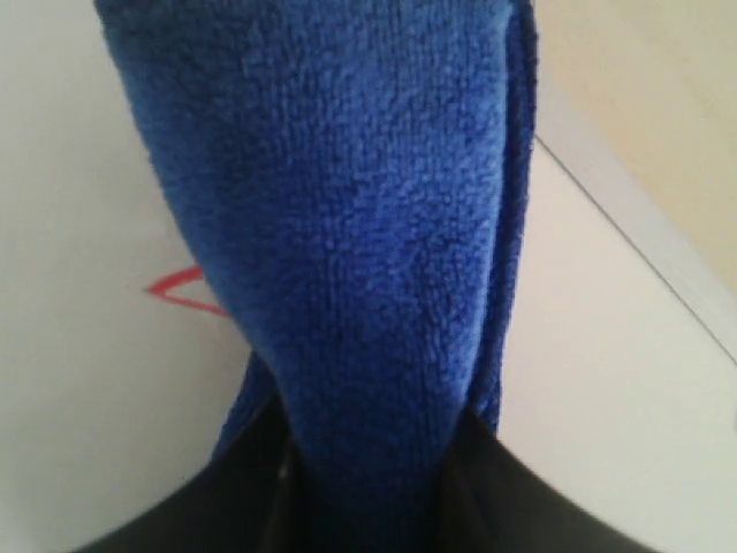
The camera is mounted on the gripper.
What distance separates the whiteboard at (599, 358) from the camera? Measure in millimetres. A rough figure will do.

165

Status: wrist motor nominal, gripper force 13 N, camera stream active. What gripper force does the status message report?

13 N

Is the blue cloth at (356, 232) located more distant from the camera compared to the point at (121, 438)? True or false?

False

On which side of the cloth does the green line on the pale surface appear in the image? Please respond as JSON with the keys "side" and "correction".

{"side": "left", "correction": "The line is red, not green."}

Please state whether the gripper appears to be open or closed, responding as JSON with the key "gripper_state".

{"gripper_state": "closed"}

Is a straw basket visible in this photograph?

No, there is no straw basket visible in the photograph.

